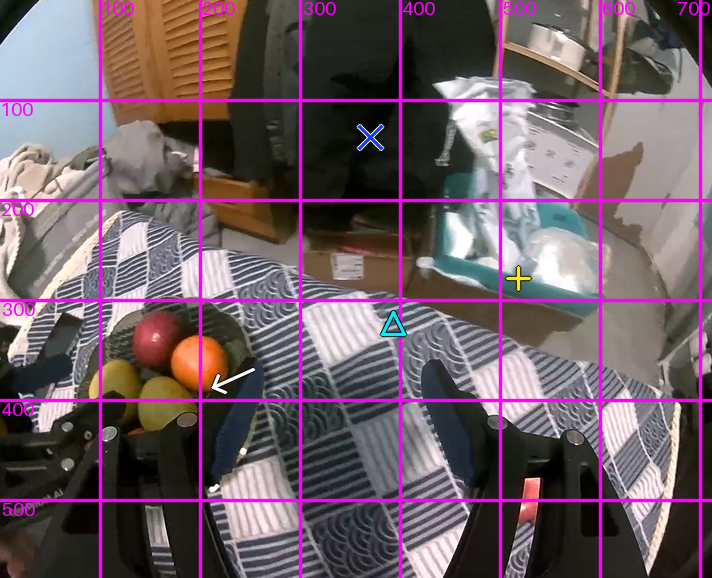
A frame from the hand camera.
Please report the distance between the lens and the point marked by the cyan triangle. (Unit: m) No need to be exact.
Roughly 0.32 meters from the viewpoint.
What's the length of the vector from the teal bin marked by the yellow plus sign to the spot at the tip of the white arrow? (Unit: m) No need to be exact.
That's roughly 0.46 meters.
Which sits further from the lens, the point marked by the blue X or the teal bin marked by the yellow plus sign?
The more distant is the point marked by the blue X.
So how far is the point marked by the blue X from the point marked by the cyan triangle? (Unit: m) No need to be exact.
It comes to 0.39 meters.
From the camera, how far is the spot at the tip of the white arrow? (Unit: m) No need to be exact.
0.26 meters or so.
